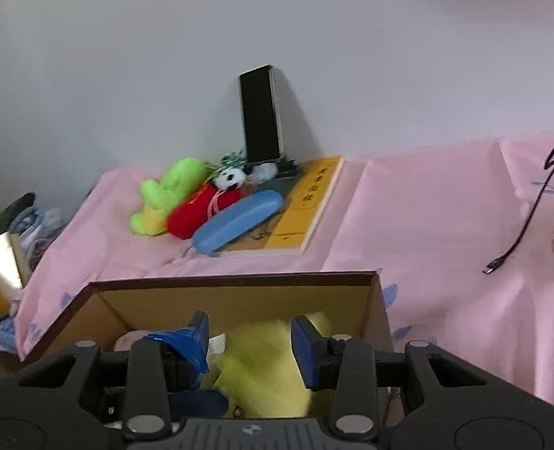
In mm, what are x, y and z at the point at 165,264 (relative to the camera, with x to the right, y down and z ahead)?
(-189, 66, 584)

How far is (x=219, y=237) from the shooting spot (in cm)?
51.5

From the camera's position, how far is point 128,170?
838 millimetres

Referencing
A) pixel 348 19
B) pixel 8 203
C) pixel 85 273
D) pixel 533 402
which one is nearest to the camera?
pixel 533 402

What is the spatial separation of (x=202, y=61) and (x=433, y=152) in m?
0.441

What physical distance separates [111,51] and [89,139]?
28.9cm

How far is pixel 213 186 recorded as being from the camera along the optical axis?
64.5 cm

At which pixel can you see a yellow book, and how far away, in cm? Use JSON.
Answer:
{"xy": [312, 200], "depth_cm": 54.0}

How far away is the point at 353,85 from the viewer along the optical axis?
53.7cm

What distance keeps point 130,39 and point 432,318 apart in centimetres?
72.5

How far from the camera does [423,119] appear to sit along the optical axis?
0.524m

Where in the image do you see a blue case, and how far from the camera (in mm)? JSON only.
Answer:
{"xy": [240, 219], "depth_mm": 523}

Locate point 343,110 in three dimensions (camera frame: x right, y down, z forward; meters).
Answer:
(0.114, -0.192, 0.574)

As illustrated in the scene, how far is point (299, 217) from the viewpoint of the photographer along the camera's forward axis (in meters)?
0.516

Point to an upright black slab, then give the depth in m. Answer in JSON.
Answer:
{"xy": [261, 114], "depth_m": 0.581}

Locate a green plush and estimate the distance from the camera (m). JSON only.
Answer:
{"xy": [168, 191], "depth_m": 0.657}

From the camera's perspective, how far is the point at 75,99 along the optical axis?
78.3 cm

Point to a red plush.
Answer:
[202, 210]

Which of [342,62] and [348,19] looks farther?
[342,62]

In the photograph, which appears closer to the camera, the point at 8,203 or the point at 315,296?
the point at 315,296

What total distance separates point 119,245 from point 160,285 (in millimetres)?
424

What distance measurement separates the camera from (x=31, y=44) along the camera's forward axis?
714 millimetres
